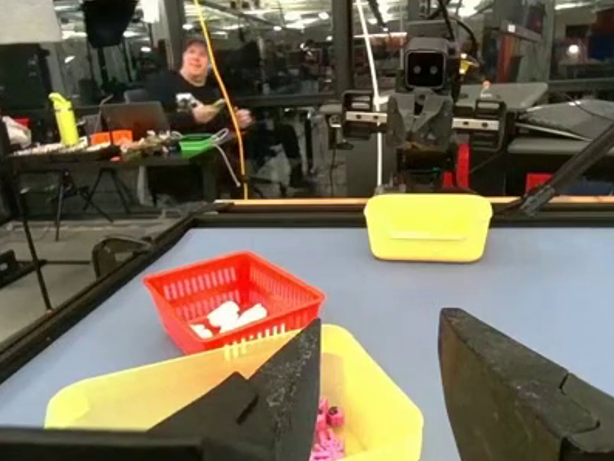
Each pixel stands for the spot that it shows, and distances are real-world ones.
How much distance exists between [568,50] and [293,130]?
6.177 ft

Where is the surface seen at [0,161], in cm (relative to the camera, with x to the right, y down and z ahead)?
(-130.3, -29.2, 217.1)

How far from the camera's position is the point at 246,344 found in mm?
335

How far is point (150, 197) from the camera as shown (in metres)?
2.618

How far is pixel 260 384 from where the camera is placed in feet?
0.235

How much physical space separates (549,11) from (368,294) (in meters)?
3.394

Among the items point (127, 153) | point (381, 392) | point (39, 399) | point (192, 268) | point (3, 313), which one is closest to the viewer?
point (381, 392)

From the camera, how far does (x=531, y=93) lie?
1.150 meters

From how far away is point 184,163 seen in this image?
2.134 meters

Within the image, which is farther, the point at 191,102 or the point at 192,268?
the point at 191,102

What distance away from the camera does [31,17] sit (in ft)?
10.473

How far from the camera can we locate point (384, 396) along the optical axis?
286 mm

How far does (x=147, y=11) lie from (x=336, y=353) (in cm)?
357.5

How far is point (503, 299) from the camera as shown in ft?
1.663

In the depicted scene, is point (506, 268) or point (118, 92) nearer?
point (506, 268)

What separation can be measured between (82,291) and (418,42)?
1.520ft

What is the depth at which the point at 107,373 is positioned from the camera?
428 millimetres

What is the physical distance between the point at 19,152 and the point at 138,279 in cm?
194.1

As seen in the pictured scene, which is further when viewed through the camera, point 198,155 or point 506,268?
point 198,155

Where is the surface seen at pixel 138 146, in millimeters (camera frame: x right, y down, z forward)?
(-716, -357, 2169)

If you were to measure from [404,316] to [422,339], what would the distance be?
46 mm

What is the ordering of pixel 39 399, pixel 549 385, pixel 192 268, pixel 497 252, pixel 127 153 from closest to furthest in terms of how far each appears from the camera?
pixel 549 385 < pixel 39 399 < pixel 192 268 < pixel 497 252 < pixel 127 153

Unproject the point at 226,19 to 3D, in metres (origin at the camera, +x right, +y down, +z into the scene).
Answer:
(-0.511, -1.347, 3.259)
